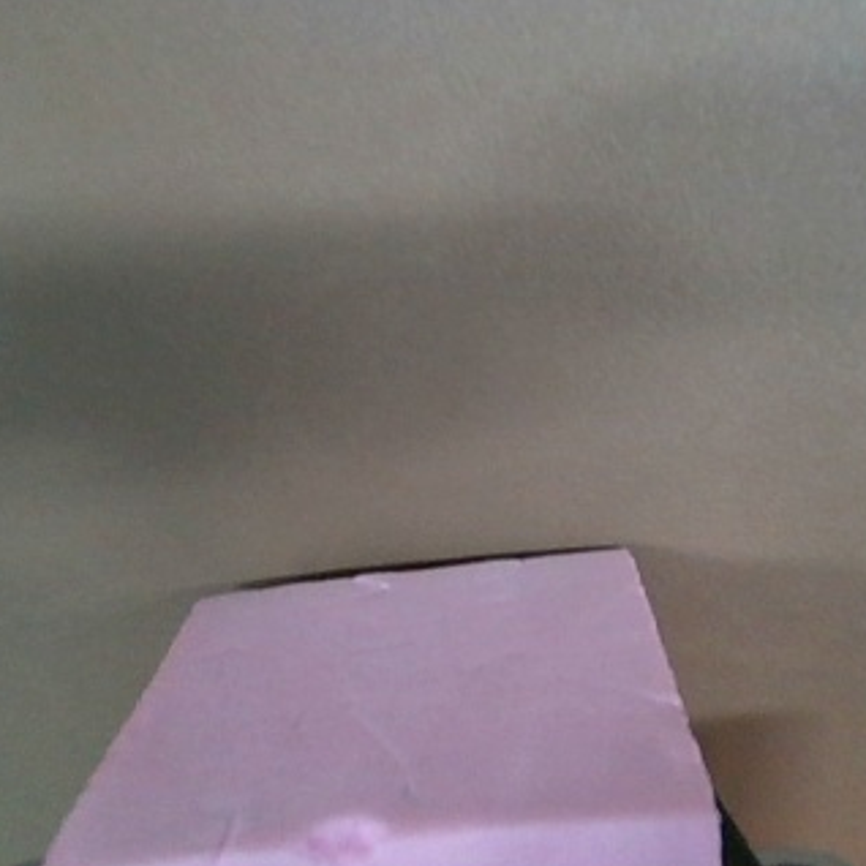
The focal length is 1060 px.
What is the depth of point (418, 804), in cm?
9.3
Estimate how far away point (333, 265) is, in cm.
14.1
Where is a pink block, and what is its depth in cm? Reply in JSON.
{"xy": [390, 804], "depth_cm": 9.4}
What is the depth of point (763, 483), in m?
0.147
